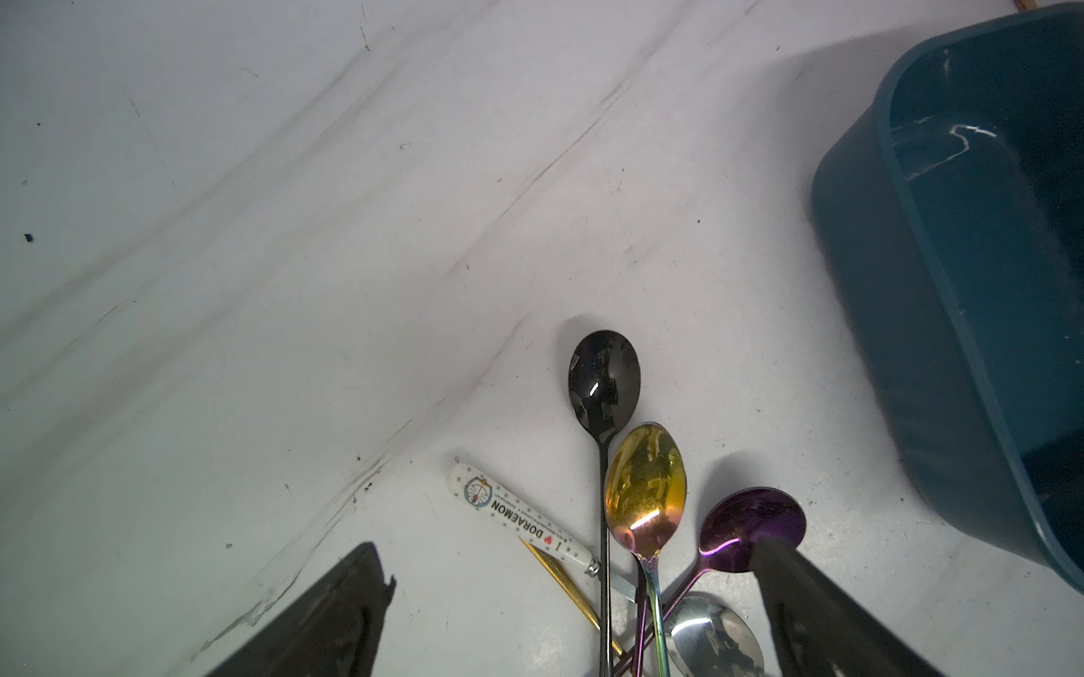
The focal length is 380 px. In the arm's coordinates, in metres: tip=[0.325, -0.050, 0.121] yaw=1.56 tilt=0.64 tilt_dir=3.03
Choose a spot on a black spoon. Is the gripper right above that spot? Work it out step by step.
Black spoon: at (604, 382)
Spot straight below the gripper: (544, 476)
Offset right in the picture ≈ 0.029 m
Offset up in the picture ≈ 0.045 m
Picture right, in the arm's axes = (cos(yaw), sin(yaw)) = (cos(1.56), sin(1.56)) = (0.011, 1.000)
Picture up, in the arm's axes = (-sin(yaw), cos(yaw)) = (-1.000, 0.011)
Move = offset right * picture right + offset up * picture up = 0.029 * (0.011, 1.000) + 0.045 * (-1.000, 0.011) = (-0.045, 0.029) m
New position = tip + move = (0.325, -0.050) + (-0.045, 0.029) = (0.280, -0.021) m
Length of the move = sqrt((-0.045)^2 + 0.029^2) = 0.054 m
Lined up (within 0.02 m)? 0.054 >= 0.02, so no
